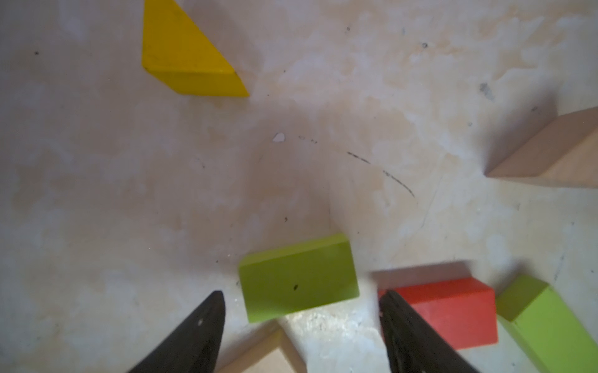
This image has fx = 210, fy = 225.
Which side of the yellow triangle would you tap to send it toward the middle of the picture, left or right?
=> Left.
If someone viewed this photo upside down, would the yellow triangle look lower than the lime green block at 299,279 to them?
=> Yes.
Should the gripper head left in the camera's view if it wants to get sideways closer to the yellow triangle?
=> Yes.
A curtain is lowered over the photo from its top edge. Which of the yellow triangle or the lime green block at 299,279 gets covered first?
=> The yellow triangle.
